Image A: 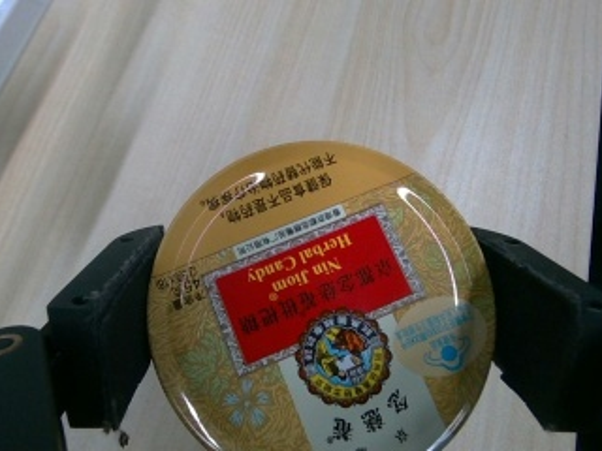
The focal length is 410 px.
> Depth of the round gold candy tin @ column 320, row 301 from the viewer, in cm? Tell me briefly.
Around 7.7 cm.
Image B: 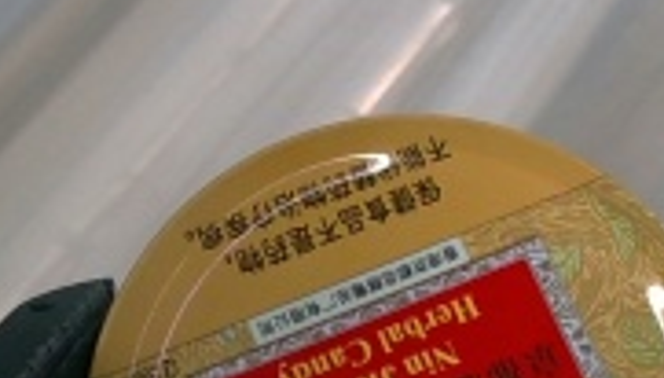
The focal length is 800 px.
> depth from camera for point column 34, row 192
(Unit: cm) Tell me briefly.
About 24.1 cm.
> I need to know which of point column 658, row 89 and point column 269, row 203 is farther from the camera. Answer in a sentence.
Point column 658, row 89 is further.
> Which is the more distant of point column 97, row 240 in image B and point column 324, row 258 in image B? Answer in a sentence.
It would be point column 97, row 240 in image B.
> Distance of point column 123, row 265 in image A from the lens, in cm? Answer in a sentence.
That's 7.5 cm.
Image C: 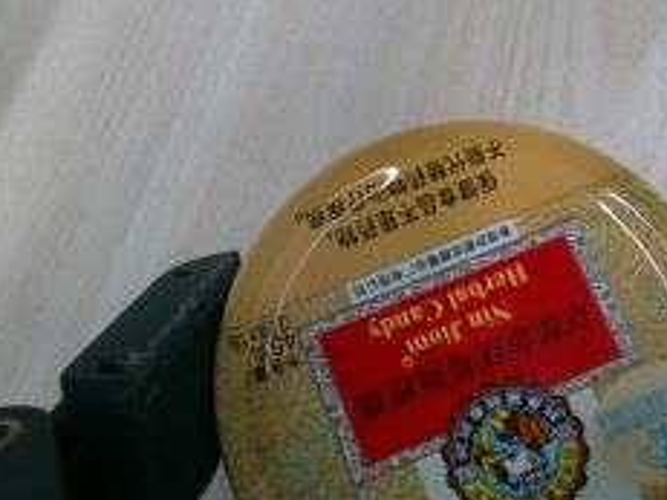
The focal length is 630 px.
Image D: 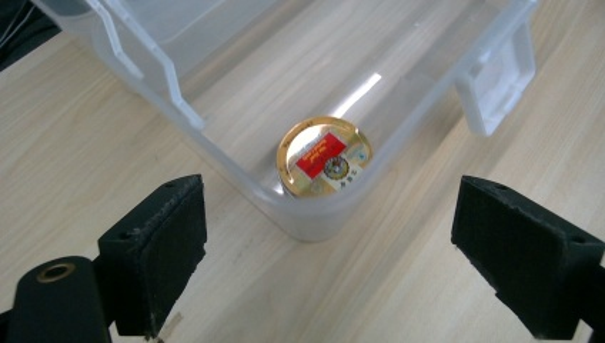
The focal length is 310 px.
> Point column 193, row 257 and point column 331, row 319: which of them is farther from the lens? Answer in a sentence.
The farther one is point column 331, row 319.
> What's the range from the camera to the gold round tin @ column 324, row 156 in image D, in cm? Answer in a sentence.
It's about 23.5 cm away.
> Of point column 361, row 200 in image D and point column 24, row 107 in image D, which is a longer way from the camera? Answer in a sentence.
It's point column 24, row 107 in image D.
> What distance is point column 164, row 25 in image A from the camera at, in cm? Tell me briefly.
Approximately 17.2 cm.
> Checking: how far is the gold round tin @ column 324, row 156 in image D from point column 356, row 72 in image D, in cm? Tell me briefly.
~10.0 cm
